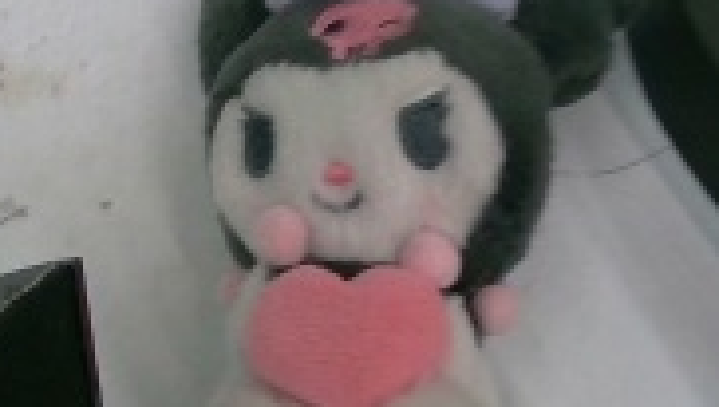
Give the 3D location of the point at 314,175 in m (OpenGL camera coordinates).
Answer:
(-0.007, 0.004, -0.138)

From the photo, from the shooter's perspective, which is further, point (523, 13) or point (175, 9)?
point (175, 9)

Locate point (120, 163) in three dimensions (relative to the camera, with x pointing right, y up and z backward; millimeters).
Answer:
(-52, 8, -190)

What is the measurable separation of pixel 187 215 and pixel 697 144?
11.2 cm

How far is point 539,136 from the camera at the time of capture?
0.14 meters

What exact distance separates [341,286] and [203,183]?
7.2 centimetres

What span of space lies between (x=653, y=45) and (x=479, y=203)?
0.259 ft

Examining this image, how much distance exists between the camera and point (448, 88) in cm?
13.8

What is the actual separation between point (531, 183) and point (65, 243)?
9.9cm

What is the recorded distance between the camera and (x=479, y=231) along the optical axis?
13.9cm

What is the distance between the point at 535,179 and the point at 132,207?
89mm

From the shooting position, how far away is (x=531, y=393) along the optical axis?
0.17 meters

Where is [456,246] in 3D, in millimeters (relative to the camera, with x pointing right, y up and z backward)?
(16, -7, -137)

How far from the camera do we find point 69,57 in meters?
0.20

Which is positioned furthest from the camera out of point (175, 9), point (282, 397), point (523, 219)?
point (175, 9)

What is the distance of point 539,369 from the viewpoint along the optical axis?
17.5cm

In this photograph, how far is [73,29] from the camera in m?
0.20

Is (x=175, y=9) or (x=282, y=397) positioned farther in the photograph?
(x=175, y=9)

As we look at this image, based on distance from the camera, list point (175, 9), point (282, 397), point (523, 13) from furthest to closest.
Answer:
point (175, 9) > point (523, 13) > point (282, 397)

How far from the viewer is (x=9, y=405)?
0.08 metres

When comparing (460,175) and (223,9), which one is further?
(223,9)

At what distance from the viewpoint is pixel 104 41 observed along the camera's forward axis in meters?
0.20

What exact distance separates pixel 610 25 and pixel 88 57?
115 millimetres
